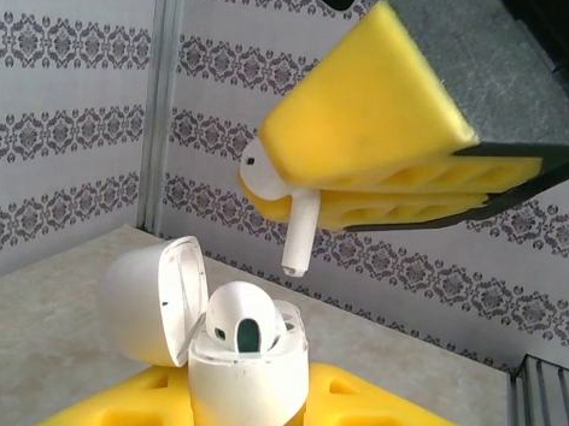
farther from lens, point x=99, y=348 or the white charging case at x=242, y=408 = Point x=99, y=348.
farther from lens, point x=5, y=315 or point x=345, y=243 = Point x=345, y=243.
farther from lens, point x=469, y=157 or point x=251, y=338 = Point x=469, y=157.
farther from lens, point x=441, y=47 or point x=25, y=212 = Point x=25, y=212.
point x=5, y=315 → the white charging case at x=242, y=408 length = 64 cm.
